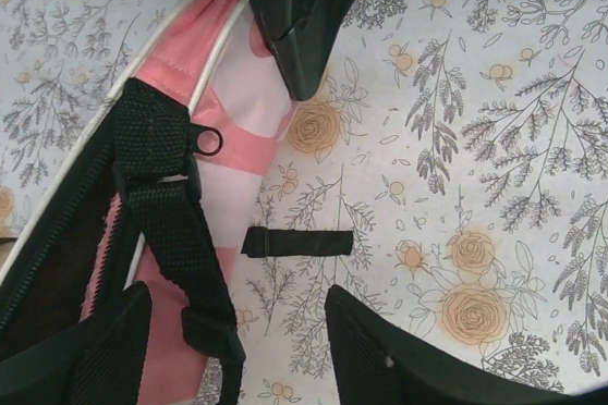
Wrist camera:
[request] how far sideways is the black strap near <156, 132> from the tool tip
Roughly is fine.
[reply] Left 2 centimetres.
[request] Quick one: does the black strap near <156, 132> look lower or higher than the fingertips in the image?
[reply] Higher.
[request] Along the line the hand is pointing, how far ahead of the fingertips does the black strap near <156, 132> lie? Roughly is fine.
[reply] Approx. 2 centimetres.
